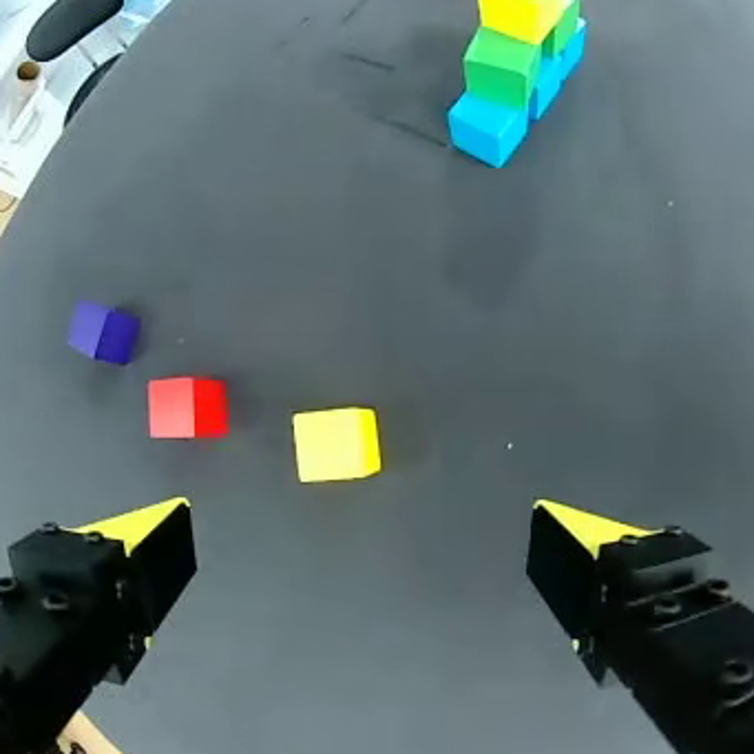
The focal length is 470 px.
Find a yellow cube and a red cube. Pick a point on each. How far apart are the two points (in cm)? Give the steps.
Yellow cube: pixel (339, 443), depth ≈ 19.3 cm
Red cube: pixel (186, 405), depth ≈ 21.8 cm
Difference in the image plane ≈ 7.7 cm
Depth difference = 21.8 - 19.3 = 2.5 cm
Distance = √(difference in the image plane² + depth difference²) = √(7.7² + 2.5²) = 8.1 cm
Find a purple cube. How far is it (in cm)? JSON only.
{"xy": [102, 332], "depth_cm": 24.5}
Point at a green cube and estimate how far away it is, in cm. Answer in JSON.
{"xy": [500, 63], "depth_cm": 17.4}
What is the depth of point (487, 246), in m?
0.221
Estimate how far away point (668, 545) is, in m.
0.064
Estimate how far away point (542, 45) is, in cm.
18.5
